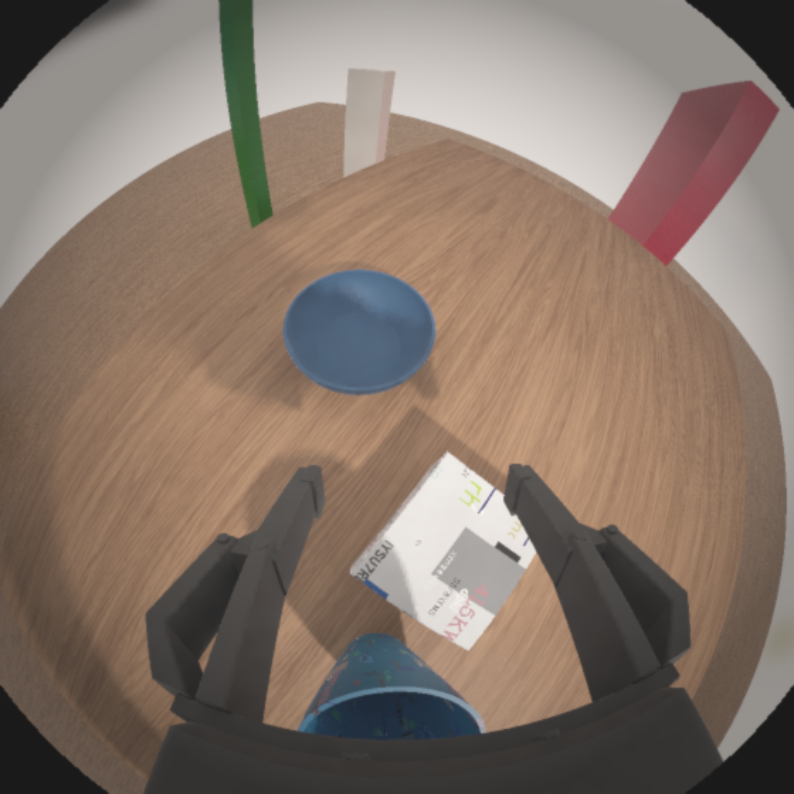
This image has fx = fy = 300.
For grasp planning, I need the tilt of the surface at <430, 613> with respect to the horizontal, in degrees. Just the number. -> 0
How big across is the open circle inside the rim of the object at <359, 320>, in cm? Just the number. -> 11.7
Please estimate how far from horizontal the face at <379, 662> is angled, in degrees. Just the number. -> 83
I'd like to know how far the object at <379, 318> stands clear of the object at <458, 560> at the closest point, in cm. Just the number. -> 6.0
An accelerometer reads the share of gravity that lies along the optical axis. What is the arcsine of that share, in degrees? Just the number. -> 65
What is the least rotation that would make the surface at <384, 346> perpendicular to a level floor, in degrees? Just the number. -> 90
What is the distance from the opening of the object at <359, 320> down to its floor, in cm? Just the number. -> 3.4
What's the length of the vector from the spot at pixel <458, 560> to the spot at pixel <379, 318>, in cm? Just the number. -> 21.6
